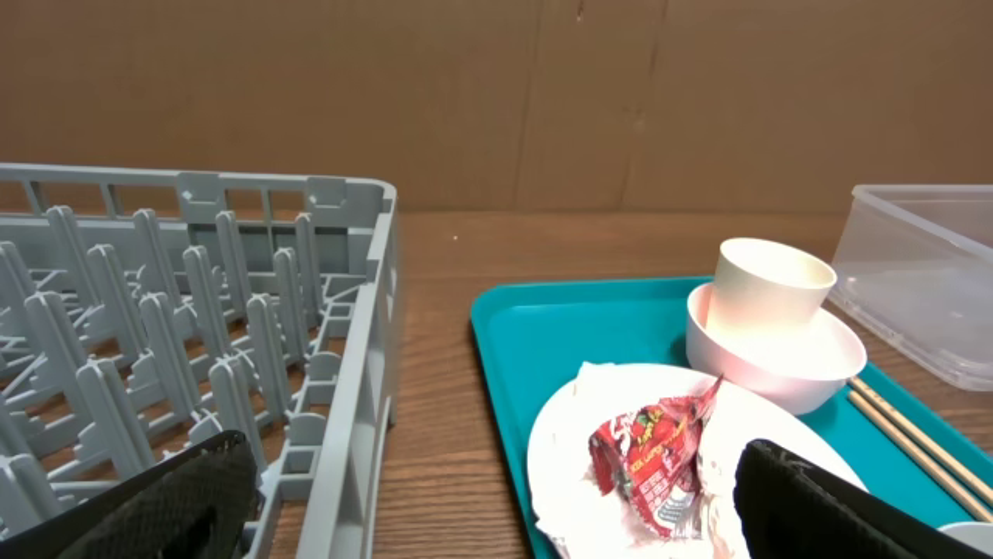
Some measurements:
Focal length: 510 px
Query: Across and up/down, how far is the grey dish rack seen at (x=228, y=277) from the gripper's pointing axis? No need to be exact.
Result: 197mm left, 88mm down
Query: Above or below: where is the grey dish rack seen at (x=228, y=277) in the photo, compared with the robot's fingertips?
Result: above
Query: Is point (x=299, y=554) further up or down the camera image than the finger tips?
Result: down
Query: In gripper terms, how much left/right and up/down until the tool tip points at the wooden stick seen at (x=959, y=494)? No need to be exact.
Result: 275mm right, 173mm down
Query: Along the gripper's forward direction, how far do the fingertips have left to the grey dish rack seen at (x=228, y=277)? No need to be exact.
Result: 261mm
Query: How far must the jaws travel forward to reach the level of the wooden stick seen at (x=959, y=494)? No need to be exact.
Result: 141mm
